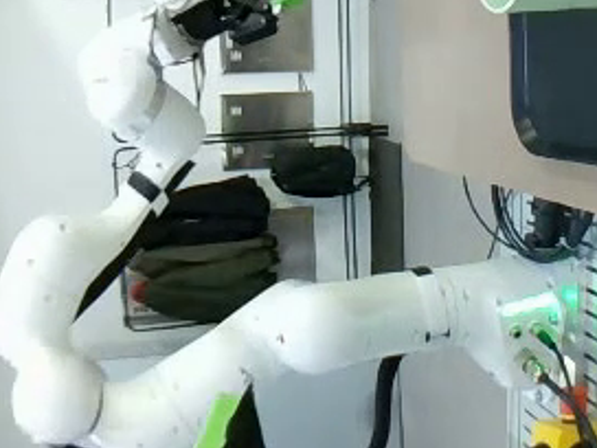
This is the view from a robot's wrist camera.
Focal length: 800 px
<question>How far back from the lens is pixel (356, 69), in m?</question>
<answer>Approx. 4.400 m.</answer>
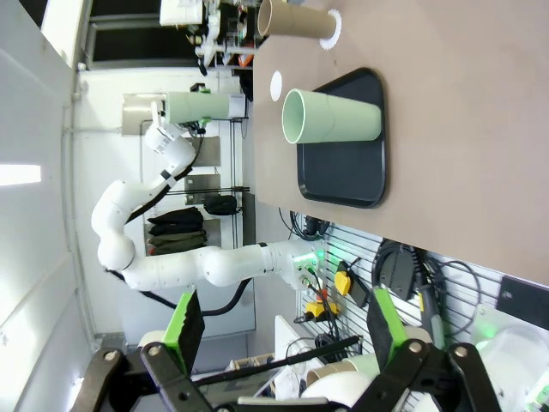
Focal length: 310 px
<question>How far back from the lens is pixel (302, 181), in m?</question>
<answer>Approx. 0.807 m.</answer>
